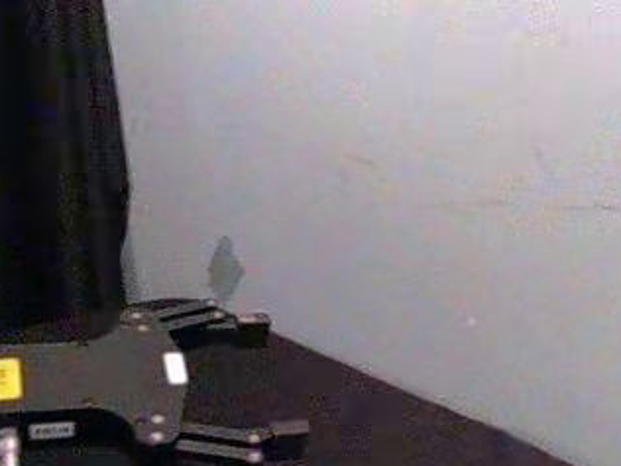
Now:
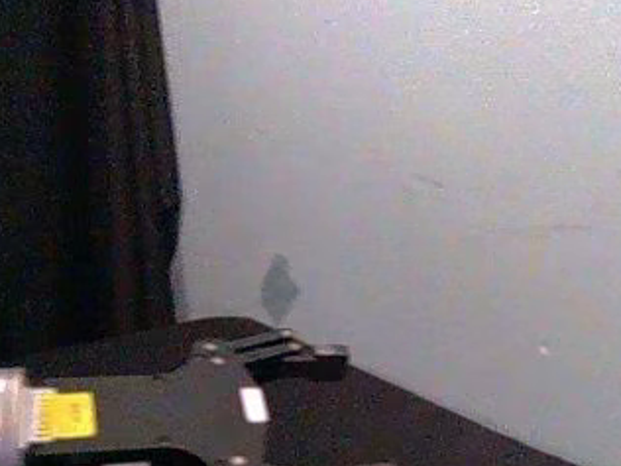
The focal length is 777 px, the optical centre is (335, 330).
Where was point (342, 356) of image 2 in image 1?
[265, 324]
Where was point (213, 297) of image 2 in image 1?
[162, 279]
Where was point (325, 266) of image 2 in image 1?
[266, 246]
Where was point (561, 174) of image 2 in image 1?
[481, 152]
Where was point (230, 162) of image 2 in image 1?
[175, 145]
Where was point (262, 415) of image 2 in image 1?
[182, 378]
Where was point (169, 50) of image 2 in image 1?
[113, 34]
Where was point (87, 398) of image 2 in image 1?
[14, 363]
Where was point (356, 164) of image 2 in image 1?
[293, 145]
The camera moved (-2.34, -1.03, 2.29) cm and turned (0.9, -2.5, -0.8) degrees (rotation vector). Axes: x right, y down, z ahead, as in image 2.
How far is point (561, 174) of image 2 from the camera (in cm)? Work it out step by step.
In image 1: (481, 152)
Lens distortion: small
Corrected for the turn = (481, 152) rotated by (-0.9, 2.5, 0.8) degrees = (518, 166)
Parallax in x = 518 - 561 = -43 px
Pixels from centre = 518 - 335 = 183 px
Depth = (focal length * move right - pixels from centre * move ahead) / parallax = (777 * (-2.34) - 183 * 2.29) / (-43) = (-1818.18 - 419.07) / (-43) = -2237.25 / (-43) = 52.0 cm
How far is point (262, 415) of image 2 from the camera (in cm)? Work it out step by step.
In image 1: (182, 378)
Lens distortion: small
Corrected for the turn = (182, 378) rotated by (-0.9, 2.5, 0.8) degrees = (216, 388)
Parallax in x = 216 - 262 = -46 px
Pixels from centre = 216 - 335 = -119 px
Depth = (focal length * move right - pixels from centre * move ahead) / parallax = (777 * (-2.34) - (-119) * 2.29) / (-46) = (-1818.18 - (-272.51)) / (-46) = -1545.67 / (-46) = 33.6 cm
